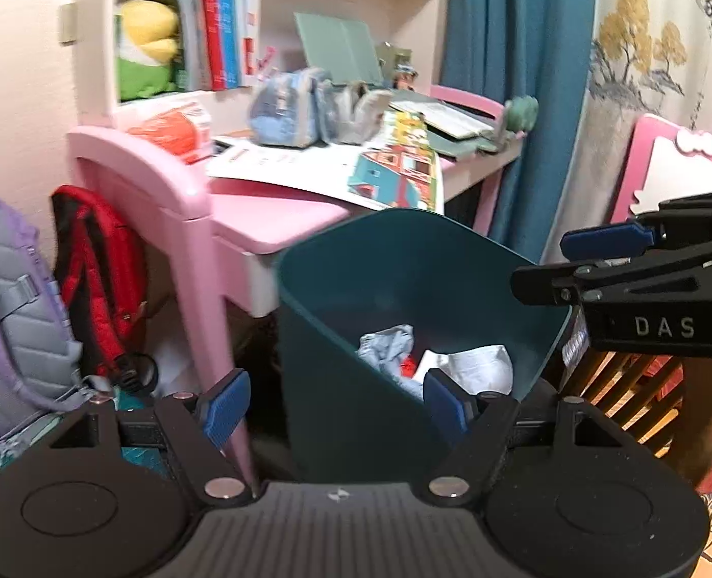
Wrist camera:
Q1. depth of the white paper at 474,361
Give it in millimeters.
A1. 386 mm

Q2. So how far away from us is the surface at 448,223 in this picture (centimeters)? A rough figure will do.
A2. 38 cm

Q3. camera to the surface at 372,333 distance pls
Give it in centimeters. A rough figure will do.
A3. 42 cm

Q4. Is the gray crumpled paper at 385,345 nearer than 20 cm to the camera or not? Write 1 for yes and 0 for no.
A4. 0

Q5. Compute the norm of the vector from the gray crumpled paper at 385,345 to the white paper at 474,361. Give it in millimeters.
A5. 96 mm

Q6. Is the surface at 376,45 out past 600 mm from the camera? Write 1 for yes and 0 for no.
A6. 1

